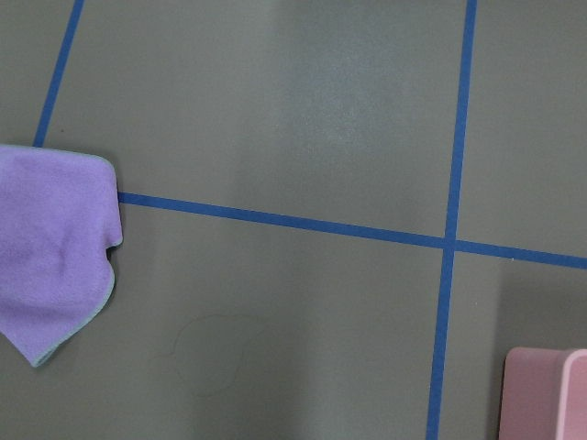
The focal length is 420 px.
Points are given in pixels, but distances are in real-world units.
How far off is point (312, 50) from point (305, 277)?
0.222 metres

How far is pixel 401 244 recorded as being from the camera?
383 millimetres

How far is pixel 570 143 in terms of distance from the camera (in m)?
0.395

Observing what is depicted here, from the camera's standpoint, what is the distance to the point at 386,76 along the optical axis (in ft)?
1.351

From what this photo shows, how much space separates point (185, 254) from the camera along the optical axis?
15.27 inches

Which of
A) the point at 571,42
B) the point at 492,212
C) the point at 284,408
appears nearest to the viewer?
the point at 284,408

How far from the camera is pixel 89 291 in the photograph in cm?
36.5

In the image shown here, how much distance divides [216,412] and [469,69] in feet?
1.290

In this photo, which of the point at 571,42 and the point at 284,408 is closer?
the point at 284,408

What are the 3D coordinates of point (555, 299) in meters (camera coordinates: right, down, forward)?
(0.228, 0.071, 0.371)

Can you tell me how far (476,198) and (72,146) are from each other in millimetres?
385

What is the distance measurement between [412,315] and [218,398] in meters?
0.183

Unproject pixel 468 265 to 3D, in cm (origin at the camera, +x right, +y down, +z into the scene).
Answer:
(15.5, 4.2, 37.8)

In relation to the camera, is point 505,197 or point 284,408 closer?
point 284,408

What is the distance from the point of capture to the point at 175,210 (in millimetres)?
395

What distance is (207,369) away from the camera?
0.370 m

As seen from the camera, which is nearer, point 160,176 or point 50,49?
point 160,176

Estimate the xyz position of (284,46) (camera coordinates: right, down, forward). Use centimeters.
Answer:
(-1.0, -17.1, 42.1)

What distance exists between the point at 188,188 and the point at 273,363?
0.582 feet

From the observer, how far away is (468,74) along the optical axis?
410mm

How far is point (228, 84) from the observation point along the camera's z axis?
16.37 inches

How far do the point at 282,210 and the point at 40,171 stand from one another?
210mm

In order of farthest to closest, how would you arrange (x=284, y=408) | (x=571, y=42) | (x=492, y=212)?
(x=571, y=42), (x=492, y=212), (x=284, y=408)
